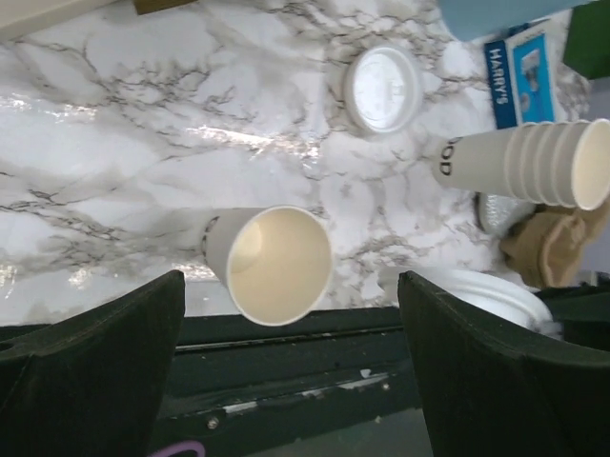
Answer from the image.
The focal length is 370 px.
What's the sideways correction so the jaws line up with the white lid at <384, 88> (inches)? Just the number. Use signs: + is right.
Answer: 3.6
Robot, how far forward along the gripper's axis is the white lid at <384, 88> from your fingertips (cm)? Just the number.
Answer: 29.8
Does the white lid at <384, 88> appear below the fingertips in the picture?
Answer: no
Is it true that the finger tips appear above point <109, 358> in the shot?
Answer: yes
